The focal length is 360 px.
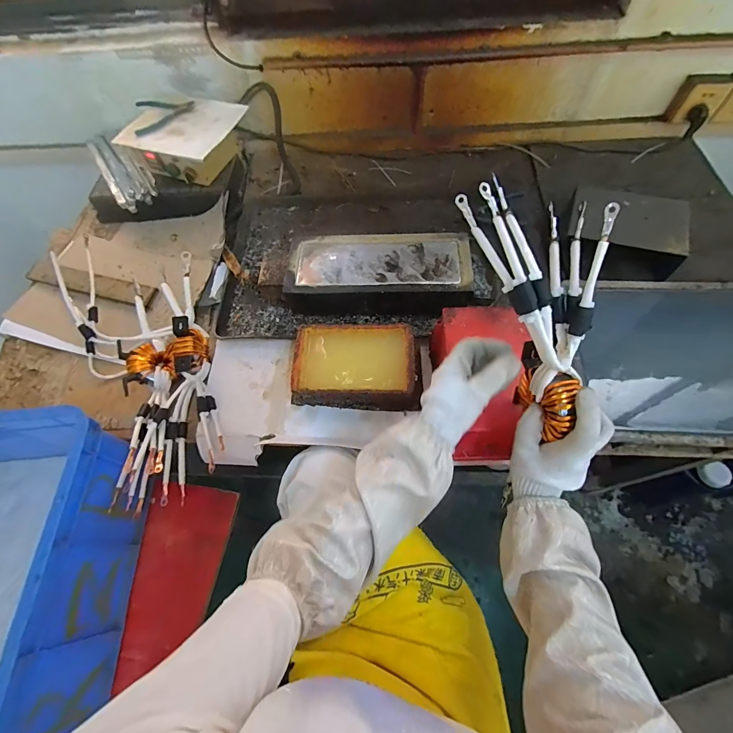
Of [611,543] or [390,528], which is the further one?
[611,543]

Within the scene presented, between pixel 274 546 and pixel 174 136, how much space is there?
2.924 ft

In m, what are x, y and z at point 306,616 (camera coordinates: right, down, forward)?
(-0.057, 0.240, 0.345)

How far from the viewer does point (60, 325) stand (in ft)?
2.702

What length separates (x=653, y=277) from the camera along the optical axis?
0.683 meters

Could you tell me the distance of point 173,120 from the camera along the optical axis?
835 millimetres

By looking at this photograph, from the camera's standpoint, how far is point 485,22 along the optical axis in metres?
0.754

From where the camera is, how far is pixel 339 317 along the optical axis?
0.719 m

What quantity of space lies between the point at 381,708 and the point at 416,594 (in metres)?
0.198

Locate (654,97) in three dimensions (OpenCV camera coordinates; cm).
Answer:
(68.3, -63.7, 85.4)

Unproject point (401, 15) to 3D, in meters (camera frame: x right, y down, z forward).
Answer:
(0.074, -0.732, 0.752)

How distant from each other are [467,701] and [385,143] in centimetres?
111.4

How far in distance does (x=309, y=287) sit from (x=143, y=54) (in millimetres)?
735

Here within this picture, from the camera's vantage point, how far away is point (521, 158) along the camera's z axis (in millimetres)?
922

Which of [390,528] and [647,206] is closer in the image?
[390,528]

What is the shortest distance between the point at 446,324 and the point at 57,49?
44.80 inches

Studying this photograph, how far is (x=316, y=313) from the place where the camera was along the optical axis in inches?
28.21

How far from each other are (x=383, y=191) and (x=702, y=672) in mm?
1623

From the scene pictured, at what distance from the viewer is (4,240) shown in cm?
120.2

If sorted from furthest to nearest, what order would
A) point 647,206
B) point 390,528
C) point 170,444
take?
point 647,206
point 170,444
point 390,528

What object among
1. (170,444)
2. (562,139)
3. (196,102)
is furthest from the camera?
(562,139)

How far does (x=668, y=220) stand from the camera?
2.196 ft

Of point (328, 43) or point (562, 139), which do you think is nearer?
point (328, 43)
